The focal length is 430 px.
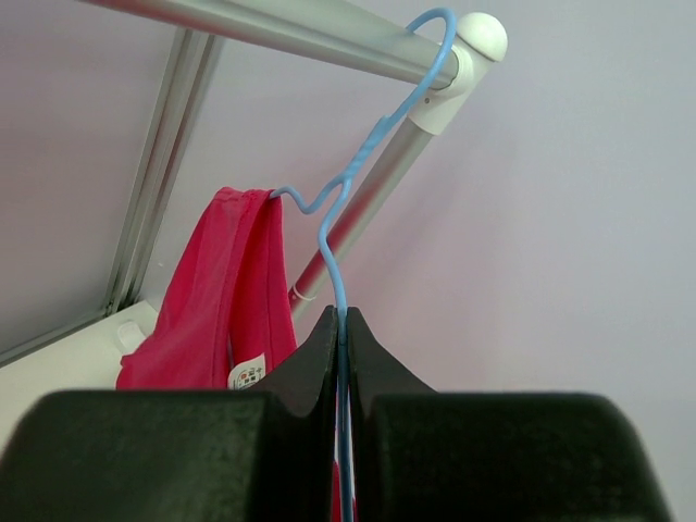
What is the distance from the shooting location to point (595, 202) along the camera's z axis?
0.31 metres

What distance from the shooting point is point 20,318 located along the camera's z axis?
49.8 cm

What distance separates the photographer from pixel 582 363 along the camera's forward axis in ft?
1.16

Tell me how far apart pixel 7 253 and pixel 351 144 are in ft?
1.19

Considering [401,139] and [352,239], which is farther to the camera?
[352,239]

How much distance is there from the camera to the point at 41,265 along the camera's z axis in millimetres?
469

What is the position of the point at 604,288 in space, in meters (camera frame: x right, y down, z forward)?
(0.197, 0.018, 0.325)

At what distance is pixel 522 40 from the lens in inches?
11.67

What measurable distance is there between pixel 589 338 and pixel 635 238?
0.09 metres

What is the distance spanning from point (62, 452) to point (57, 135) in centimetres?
43.7

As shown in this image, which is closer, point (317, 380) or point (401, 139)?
point (317, 380)

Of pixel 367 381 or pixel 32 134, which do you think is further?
pixel 32 134

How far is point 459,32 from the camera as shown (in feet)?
0.72

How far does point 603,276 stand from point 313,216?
262 mm

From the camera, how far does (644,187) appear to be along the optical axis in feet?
0.96

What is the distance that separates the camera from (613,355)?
13.33 inches

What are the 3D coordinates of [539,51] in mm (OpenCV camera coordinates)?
(133, -149, 294)

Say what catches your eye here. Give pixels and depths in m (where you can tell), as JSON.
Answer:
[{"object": "rail", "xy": [315, 30], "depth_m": 0.131}, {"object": "red t-shirt", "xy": [234, 294]}, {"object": "blue wire hanger", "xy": [368, 150]}]
